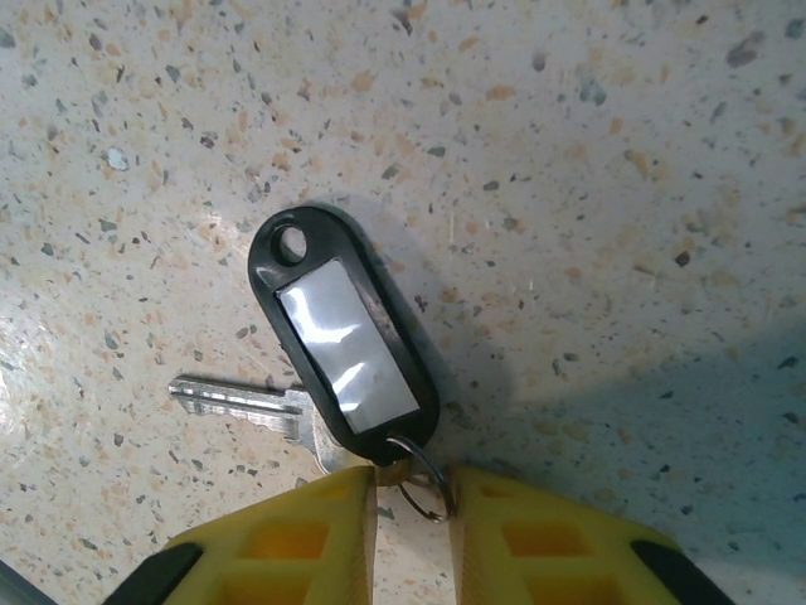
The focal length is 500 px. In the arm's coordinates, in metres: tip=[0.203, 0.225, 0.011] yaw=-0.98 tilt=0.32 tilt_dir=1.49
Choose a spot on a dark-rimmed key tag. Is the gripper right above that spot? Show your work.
Dark-rimmed key tag: pixel (341, 338)
Where the gripper would land: (414, 485)
Offset right in the picture ≈ -0.012 m
Offset up in the picture ≈ 0.030 m
Picture right, in the arm's axes = (cos(yaw), sin(yaw)) = (cos(-0.98), sin(-0.98)) = (0.557, -0.830)
Picture up, in the arm's axes = (-sin(yaw), cos(yaw)) = (0.830, 0.557)
Move = offset right × picture right + offset up × picture up = -0.012 × (0.557, -0.830) + 0.030 × (0.830, 0.557) = (0.018, 0.027) m
Target = tip + move = (0.203, 0.225) + (0.018, 0.027) = (0.221, 0.252) m
Length of the move = √(0.018² + 0.027²) = 0.032 m
Lined up (within 0.02 m)? 0.032 ≥ 0.02, so no
